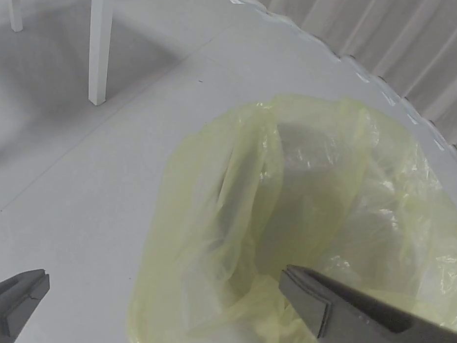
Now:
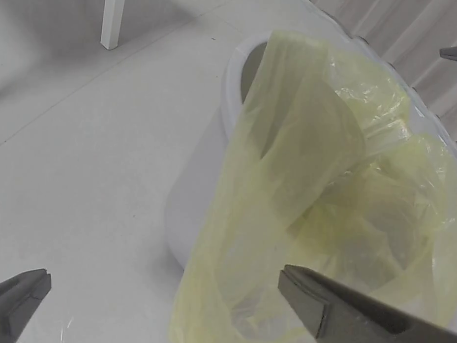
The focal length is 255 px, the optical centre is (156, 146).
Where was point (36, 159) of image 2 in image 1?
[33, 227]
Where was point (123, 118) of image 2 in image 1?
[114, 178]
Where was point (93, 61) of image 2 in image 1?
[83, 118]
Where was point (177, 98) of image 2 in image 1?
[168, 151]
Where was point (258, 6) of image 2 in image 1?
[244, 37]
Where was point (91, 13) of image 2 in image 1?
[79, 65]
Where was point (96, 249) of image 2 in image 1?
[96, 312]
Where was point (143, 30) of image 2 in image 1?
[131, 80]
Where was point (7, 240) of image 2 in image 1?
hidden
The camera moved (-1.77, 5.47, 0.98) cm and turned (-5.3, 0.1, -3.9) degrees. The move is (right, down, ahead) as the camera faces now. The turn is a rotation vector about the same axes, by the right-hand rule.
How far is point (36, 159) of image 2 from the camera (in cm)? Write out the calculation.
In image 1: (33, 227)
Lens distortion: too large to triangulate
Depth ≈ 34.2 cm
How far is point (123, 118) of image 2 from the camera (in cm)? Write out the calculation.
In image 1: (114, 178)
Lens distortion: small
Corrected for the turn = (114, 178) rotated by (5.3, -0.1, 3.9) degrees = (113, 151)
Shift in y = 151 - 118 = 33 px
Pixels from centre = 151 - 146 = 5 px
Depth = (focal length · move down - pixels from centre · move ahead) / shift = (255 · 5.47 - 5 · 0.98) / 33 = (1394.85 - 4.9) / 33 = 1389.95 / 33 = 42.1 cm
